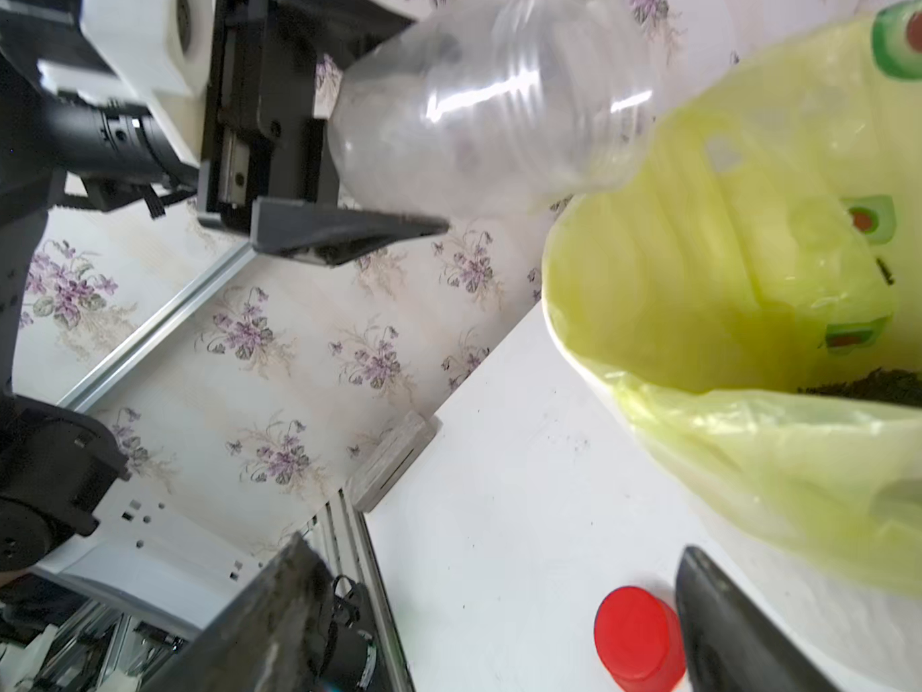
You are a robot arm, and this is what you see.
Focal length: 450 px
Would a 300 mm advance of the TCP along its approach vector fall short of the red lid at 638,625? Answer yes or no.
no
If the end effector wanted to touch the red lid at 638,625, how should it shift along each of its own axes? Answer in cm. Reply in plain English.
The hand-frame displacement from the fingertips to the red lid at 638,625 is 11.9 cm right, 28.5 cm down and 16.0 cm forward.
